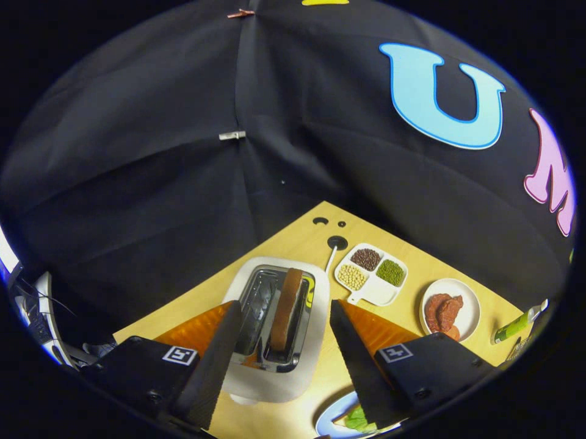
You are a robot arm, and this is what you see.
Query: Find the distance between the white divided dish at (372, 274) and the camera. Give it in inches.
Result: 16 in.
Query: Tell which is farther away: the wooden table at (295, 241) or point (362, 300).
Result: The wooden table at (295, 241).
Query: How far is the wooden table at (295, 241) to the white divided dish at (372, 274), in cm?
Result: 22 cm.
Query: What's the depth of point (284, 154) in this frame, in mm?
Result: 693 mm.
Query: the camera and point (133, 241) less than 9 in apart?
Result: No.
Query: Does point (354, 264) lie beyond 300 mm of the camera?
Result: Yes.
